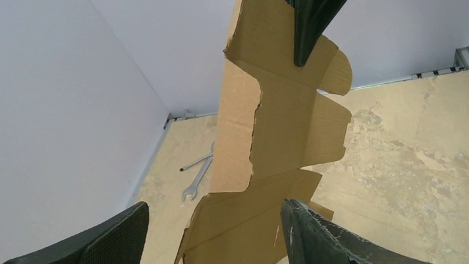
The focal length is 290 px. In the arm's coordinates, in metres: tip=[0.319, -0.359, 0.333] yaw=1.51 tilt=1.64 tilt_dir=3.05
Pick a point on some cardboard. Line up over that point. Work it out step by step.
Cardboard: at (281, 131)
Where the gripper would land: below the image
Offset right in the image ≈ 0.030 m
Offset up in the image ≈ 0.113 m
Image right, in the arm's axes = (cos(yaw), sin(yaw)) = (cos(1.51), sin(1.51)) = (0.061, 0.998)
Image up, in the arm's axes = (-sin(yaw), cos(yaw)) = (-0.998, 0.061)
Move = offset right × image right + offset up × image up = 0.030 × (0.061, 0.998) + 0.113 × (-0.998, 0.061) = (-0.111, 0.037) m
New position = tip + move = (0.319, -0.359) + (-0.111, 0.037) = (0.208, -0.322) m
Length of the move = √((-0.111)² + 0.037²) = 0.117 m
Already lined up (within 0.02 m)? 0.117 ≥ 0.02, so no
